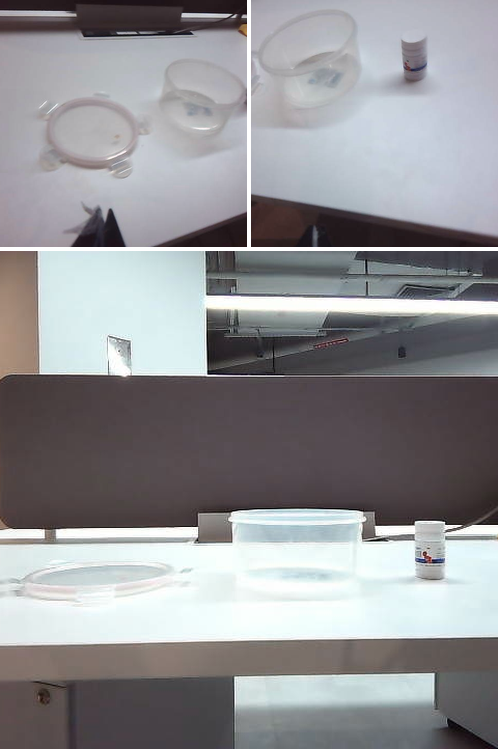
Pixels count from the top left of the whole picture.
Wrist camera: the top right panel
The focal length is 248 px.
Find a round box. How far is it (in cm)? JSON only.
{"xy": [308, 57], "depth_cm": 47.0}
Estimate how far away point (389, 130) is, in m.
0.315
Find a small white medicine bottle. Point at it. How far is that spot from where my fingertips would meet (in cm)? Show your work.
Where the fingertips would meet: pixel (314, 227), depth ≈ 9.6 cm
Small white medicine bottle: pixel (415, 56), depth ≈ 32.7 cm
Ahead = object depth - fingertip depth = 32.7 - 9.6 = 23.1 cm
Right of the fingertips ≈ 11.0 cm
Down from the fingertips ≈ -13.4 cm
Straight-line distance = sqrt(ahead^2 + right^2 + down^2) = sqrt(23.1^2 + 11.0^2 + (-13.4)^2) = 28.9 cm
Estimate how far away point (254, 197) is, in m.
0.316
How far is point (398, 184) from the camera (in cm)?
26.7
